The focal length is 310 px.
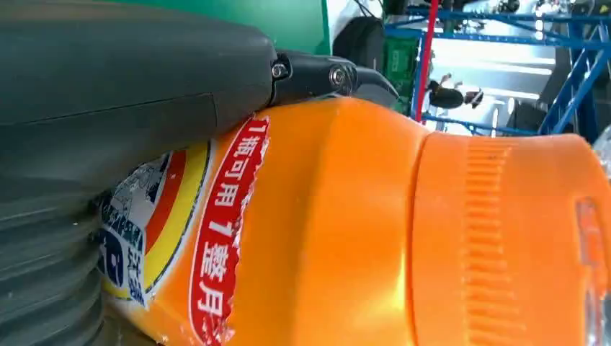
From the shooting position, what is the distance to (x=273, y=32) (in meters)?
0.621

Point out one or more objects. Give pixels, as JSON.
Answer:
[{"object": "bottle", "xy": [346, 231]}]
